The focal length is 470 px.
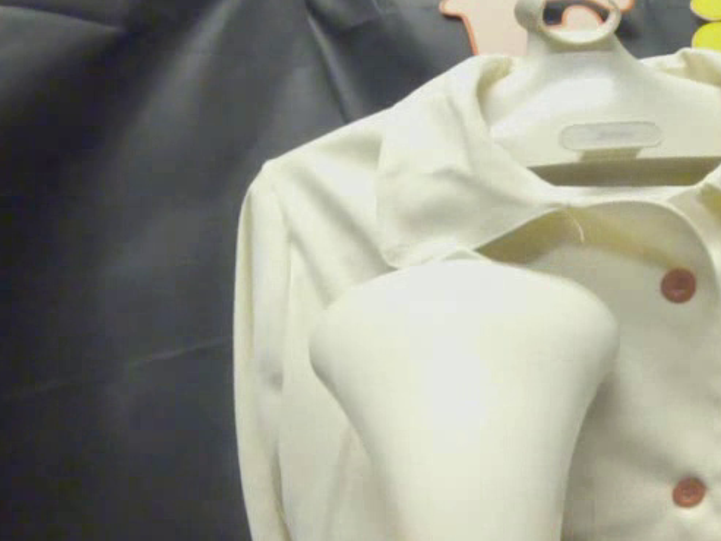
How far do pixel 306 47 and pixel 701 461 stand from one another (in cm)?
74.6

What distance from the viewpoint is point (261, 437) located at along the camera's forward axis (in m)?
0.224

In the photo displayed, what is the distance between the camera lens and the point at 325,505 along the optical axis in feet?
0.622

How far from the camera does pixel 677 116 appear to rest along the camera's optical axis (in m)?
0.181

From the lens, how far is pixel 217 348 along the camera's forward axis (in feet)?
1.377

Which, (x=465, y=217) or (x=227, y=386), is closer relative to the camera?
(x=465, y=217)

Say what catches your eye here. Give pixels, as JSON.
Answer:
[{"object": "garment steamer", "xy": [480, 486]}, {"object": "pale hanger", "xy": [604, 113]}, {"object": "black cloth wall", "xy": [27, 281]}]

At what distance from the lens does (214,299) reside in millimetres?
440

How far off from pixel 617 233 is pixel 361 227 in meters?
0.111

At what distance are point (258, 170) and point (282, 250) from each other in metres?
0.331

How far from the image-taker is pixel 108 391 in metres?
0.352

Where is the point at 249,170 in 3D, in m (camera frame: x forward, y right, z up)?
(0.522, -0.132, 0.132)

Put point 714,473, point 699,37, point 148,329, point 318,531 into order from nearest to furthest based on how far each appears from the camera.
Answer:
1. point 714,473
2. point 318,531
3. point 148,329
4. point 699,37

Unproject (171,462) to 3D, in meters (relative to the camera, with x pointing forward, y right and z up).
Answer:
(0.356, -0.177, -0.177)

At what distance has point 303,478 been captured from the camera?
19.7 cm

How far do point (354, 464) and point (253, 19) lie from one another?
2.258 ft

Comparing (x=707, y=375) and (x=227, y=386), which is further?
(x=227, y=386)

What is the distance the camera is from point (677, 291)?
6.01 inches
